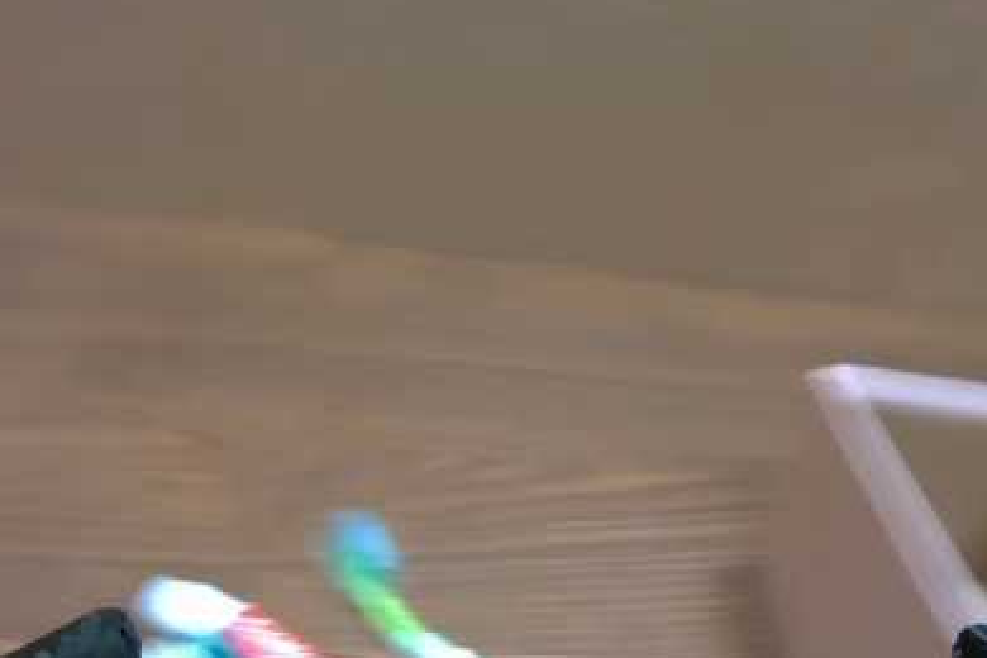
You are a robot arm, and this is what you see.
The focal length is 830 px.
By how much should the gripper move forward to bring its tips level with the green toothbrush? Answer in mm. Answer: 194 mm.
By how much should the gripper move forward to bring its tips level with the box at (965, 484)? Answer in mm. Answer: 224 mm.
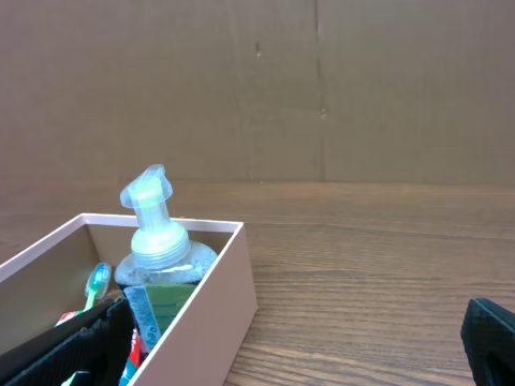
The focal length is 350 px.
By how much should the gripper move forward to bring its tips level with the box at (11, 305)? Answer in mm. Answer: 164 mm.
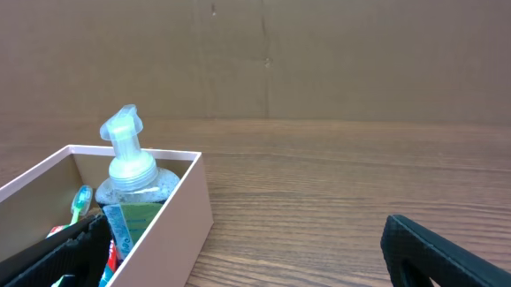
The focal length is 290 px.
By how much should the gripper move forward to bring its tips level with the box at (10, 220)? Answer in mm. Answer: 164 mm.
